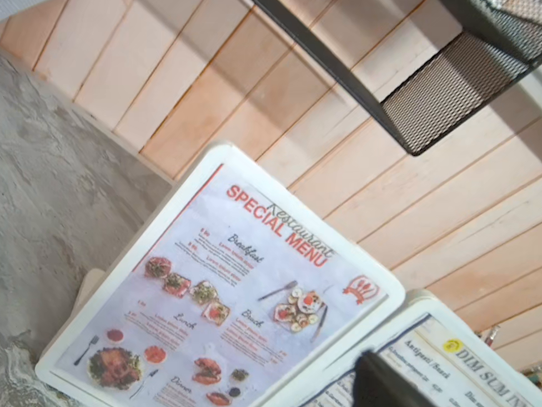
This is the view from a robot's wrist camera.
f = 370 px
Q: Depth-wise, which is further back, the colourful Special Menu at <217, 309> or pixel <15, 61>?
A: Pixel <15, 61>, I'd say.
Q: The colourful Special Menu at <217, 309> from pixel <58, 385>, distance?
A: roughly 13.5 cm
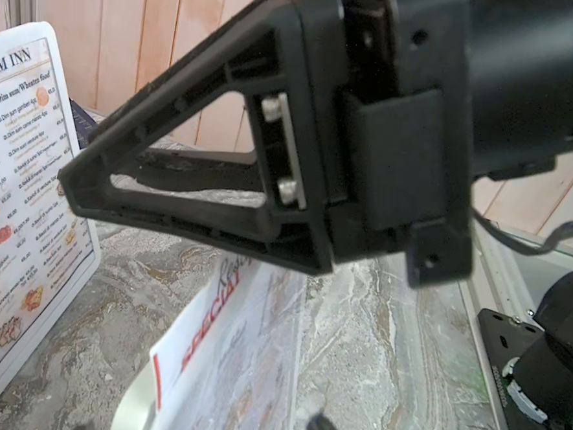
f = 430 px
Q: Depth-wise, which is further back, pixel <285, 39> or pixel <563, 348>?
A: Pixel <563, 348>, I'd say.
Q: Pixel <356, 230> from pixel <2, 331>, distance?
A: roughly 29.2 cm
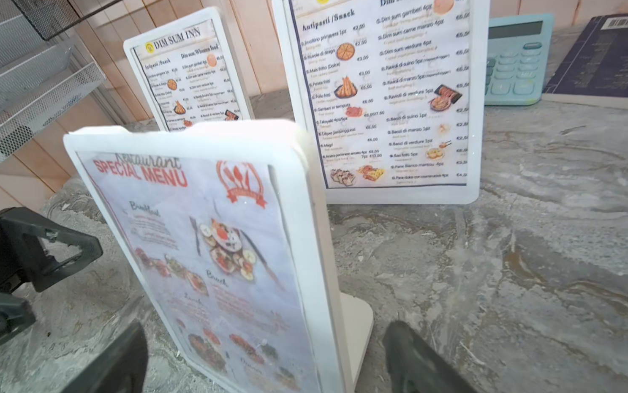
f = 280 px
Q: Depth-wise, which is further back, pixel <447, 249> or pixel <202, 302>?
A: Pixel <447, 249>, I'd say.
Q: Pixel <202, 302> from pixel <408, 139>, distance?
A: roughly 23.8 cm
